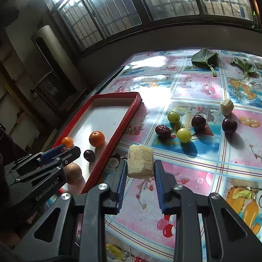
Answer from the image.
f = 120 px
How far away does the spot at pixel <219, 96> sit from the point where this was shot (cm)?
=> 22.9 cm.
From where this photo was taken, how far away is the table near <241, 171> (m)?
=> 0.125 m.
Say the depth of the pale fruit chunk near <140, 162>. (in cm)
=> 10.5 cm.
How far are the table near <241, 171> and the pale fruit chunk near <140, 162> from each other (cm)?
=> 16.5 cm.
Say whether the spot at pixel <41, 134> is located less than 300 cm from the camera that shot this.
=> Yes.
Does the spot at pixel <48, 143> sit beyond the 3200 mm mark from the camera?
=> No.
